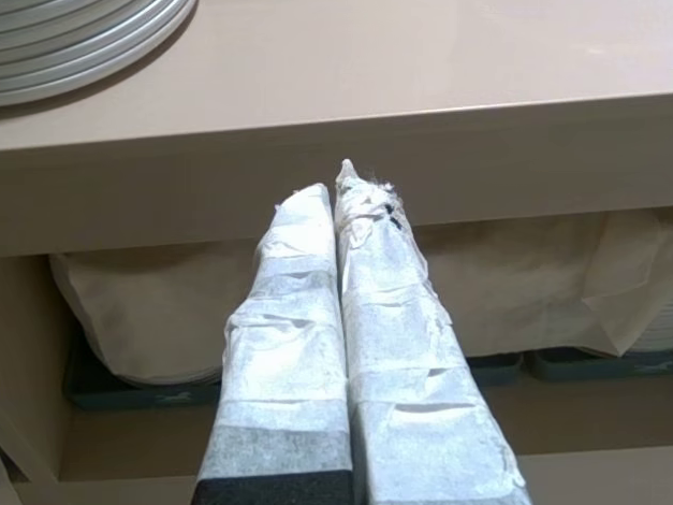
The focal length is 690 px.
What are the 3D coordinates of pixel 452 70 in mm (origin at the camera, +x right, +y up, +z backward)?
(66, 106, -403)

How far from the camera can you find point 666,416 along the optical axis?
78.8 centimetres

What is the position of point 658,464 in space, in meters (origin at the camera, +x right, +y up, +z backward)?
(0.360, -0.238, -0.806)

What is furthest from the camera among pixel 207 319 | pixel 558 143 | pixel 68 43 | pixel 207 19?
pixel 207 319

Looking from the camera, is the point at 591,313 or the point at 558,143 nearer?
the point at 558,143

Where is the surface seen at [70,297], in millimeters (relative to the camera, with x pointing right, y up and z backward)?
(-270, -45, -676)

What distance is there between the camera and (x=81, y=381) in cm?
78.0

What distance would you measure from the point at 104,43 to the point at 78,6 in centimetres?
2.9

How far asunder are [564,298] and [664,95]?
13.27 inches

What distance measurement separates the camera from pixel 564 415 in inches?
31.07

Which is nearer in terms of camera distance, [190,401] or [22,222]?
[22,222]

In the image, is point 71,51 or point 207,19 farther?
point 207,19

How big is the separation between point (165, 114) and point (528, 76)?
20.7cm

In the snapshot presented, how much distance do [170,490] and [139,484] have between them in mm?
36

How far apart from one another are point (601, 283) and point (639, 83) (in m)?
0.31

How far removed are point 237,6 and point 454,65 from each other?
0.15 metres

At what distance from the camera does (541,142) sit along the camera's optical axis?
0.41 metres

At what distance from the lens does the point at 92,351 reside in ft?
2.67

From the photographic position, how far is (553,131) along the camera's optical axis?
39.9 cm

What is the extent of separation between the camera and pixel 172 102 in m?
0.39

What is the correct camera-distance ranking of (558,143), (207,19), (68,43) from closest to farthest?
(68,43) < (558,143) < (207,19)

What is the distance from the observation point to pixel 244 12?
45.3 centimetres

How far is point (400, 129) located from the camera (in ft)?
1.27
